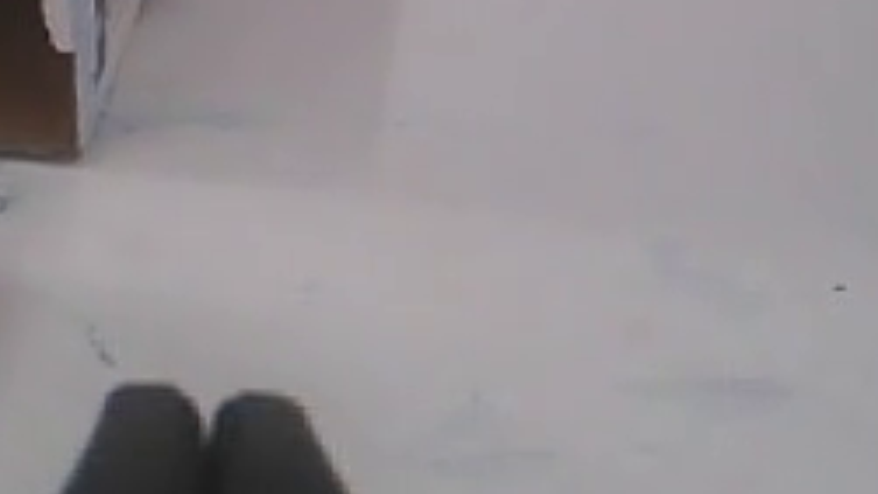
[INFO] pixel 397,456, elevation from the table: 0.0 cm
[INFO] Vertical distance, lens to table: 26.8 cm
